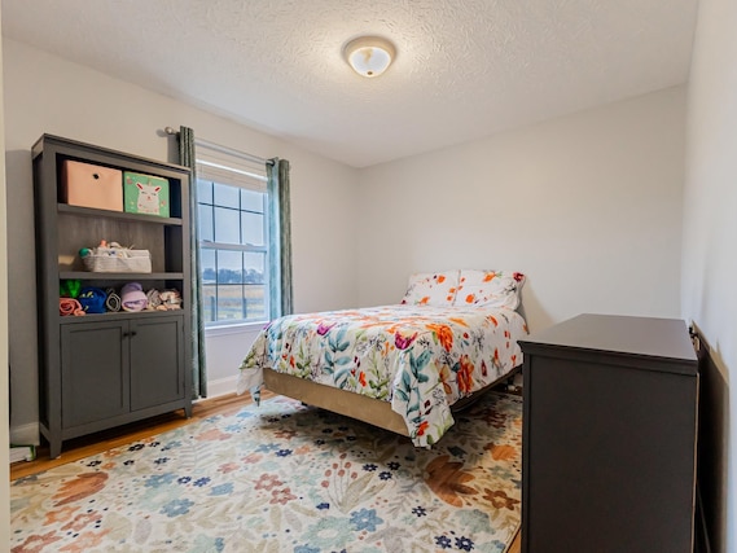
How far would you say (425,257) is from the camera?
412 cm

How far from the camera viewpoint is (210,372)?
316 cm

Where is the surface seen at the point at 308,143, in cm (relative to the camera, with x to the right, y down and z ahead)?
(-64, -143, 380)

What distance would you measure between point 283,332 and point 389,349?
0.90 meters

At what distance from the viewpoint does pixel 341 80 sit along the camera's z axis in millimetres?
2573

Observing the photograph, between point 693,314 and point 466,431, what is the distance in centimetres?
146

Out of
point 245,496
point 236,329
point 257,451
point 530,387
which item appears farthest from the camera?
point 236,329

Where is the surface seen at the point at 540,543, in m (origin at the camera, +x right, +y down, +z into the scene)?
(0.54, 0.84, 1.11)

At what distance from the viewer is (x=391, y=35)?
209 centimetres

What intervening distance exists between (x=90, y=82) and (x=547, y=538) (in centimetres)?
358

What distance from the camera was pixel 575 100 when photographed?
2900 mm

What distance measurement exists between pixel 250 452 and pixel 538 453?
165 cm

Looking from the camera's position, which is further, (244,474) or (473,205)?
(473,205)

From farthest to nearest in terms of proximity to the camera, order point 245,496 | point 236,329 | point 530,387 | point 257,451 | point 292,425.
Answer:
point 236,329 → point 292,425 → point 257,451 → point 245,496 → point 530,387

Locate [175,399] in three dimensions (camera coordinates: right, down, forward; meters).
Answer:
(-1.40, 0.89, 2.57)

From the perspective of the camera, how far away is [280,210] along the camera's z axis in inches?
142

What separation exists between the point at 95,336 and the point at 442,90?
2.94 meters

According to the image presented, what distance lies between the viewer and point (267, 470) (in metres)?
1.89

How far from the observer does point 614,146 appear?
2.96m

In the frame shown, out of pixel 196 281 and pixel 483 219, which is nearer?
pixel 196 281

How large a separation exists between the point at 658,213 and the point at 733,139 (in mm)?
2165

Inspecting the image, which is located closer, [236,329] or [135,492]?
[135,492]

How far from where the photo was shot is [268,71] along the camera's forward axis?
247cm
